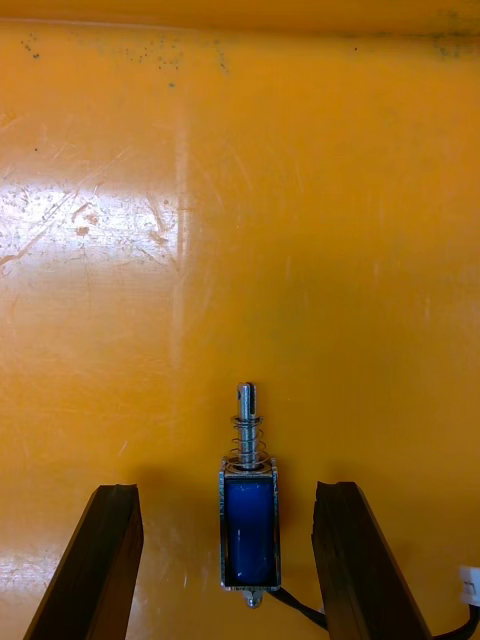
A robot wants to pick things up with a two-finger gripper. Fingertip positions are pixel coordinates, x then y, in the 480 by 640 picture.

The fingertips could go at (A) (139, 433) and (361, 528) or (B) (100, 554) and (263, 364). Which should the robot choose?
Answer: A

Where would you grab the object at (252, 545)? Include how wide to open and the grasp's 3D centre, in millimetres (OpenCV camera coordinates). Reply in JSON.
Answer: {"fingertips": [[178, 491], [313, 487]], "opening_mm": 38, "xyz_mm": [4, 51, 111]}

